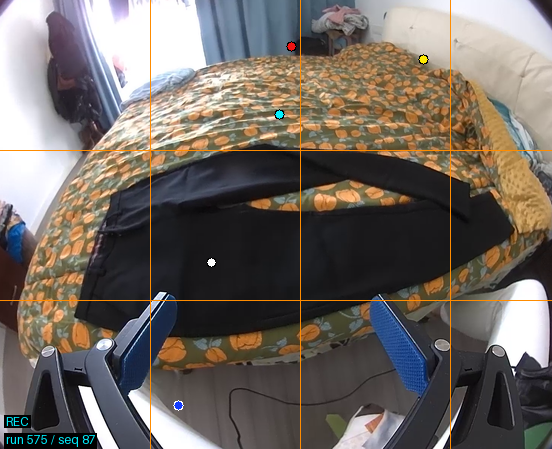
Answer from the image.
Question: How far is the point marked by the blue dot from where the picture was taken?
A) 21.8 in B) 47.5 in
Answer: A)

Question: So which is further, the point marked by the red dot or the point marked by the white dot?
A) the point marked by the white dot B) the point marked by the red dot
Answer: B)

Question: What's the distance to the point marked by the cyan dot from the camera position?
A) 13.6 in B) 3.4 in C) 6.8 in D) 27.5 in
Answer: D)

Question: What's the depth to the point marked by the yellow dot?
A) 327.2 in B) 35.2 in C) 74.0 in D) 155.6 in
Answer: B)

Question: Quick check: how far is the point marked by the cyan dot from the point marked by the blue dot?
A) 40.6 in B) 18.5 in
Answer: A)

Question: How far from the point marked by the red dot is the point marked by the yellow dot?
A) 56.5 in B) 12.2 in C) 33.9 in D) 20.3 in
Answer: A)

